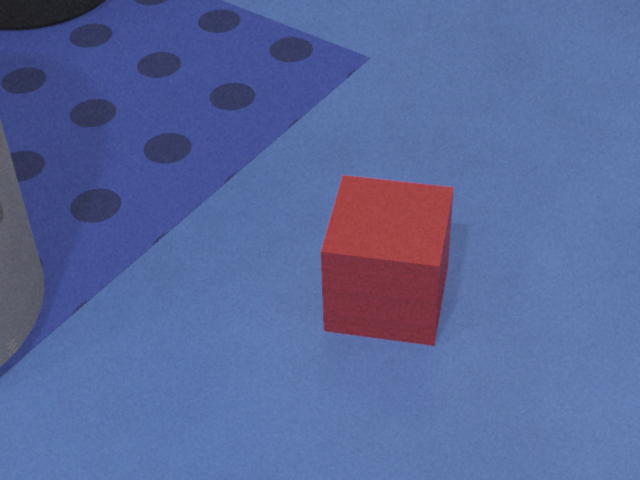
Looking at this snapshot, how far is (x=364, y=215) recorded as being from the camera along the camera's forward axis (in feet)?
1.016

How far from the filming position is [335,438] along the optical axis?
29.5 cm

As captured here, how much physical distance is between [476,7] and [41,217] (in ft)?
0.610

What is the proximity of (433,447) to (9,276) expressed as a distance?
0.118m

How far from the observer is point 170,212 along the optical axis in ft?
1.178

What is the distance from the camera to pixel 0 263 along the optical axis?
0.293 metres

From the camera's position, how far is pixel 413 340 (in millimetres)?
317

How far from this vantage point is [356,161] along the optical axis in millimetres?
375

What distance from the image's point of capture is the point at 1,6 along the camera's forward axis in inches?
16.68

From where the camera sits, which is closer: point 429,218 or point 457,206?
point 429,218

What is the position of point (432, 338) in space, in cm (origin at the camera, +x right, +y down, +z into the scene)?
(3.1, 2.7, 31.5)

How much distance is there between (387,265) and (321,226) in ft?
0.190

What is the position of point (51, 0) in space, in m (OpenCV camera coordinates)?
(-0.100, -0.089, 0.426)

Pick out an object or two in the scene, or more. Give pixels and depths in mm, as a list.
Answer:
- block (386, 259): 297 mm

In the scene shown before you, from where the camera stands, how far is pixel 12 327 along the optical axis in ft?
1.005

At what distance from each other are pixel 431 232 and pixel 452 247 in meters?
0.042

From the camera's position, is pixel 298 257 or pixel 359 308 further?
pixel 298 257
